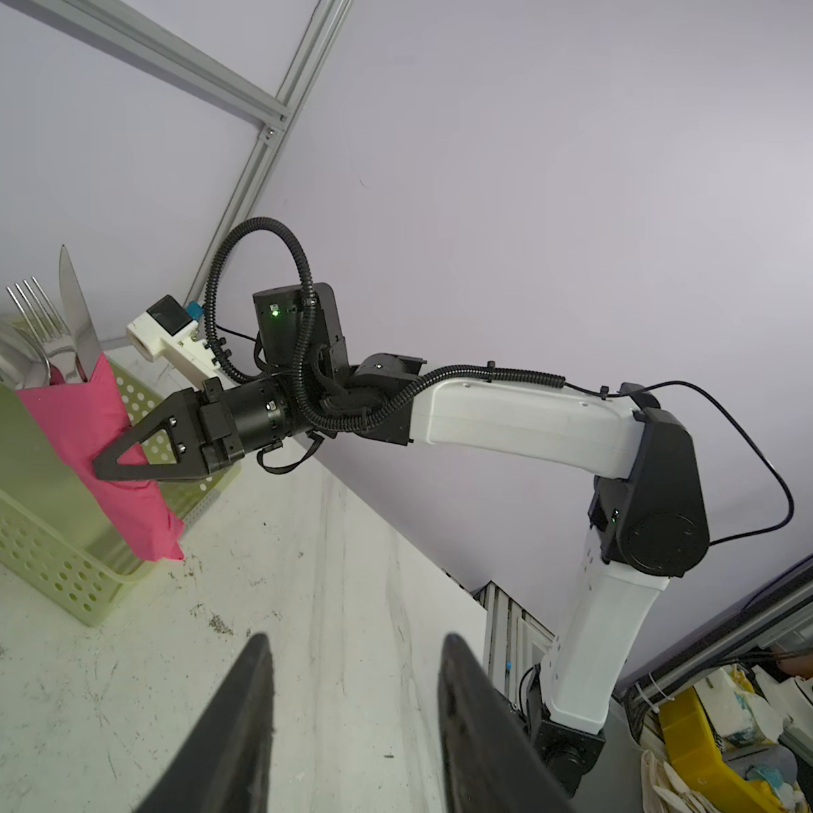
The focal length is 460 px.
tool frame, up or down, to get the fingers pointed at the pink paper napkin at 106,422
down

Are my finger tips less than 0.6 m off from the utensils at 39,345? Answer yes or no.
Yes

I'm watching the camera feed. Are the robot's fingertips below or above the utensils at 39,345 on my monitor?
Below

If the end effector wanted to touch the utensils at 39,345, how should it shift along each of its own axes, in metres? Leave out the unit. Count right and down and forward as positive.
-0.247, 0.037, 0.280

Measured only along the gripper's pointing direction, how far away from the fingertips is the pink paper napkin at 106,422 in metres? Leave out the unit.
0.258

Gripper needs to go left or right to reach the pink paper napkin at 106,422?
left

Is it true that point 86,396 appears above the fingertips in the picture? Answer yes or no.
Yes

